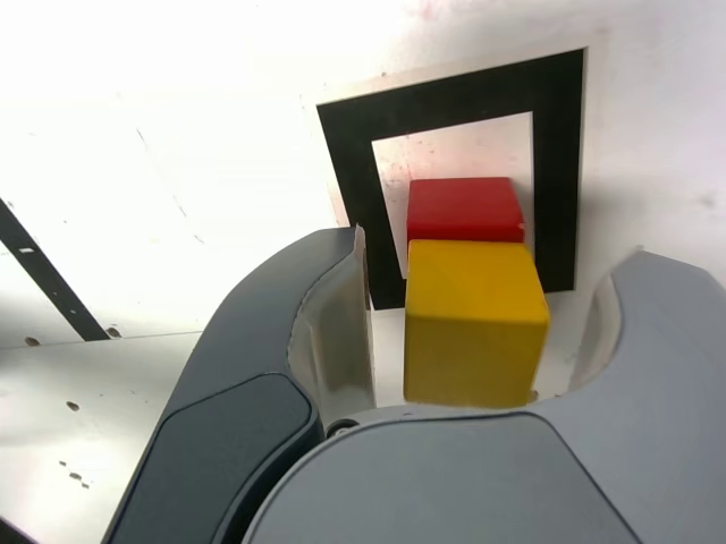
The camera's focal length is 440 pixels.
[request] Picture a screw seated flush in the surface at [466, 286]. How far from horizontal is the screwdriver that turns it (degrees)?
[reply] 1 degree
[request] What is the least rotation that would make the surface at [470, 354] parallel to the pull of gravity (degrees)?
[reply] 84 degrees
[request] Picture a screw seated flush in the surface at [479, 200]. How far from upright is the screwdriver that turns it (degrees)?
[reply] 89 degrees
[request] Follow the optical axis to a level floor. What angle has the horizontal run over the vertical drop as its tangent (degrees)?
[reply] 37 degrees
